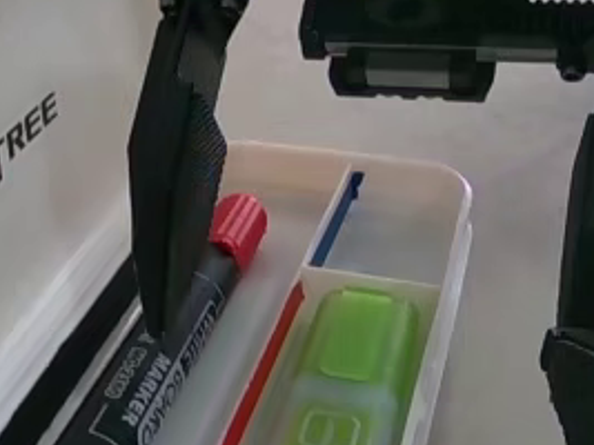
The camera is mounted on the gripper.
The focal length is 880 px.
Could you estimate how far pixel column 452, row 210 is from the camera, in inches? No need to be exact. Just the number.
10
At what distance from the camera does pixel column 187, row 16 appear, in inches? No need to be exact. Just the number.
8
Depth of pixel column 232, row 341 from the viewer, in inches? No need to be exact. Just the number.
9
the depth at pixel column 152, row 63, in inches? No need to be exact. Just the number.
8
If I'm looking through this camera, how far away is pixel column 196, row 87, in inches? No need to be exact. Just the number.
8
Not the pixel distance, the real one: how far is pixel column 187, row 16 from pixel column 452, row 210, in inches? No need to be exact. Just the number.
4
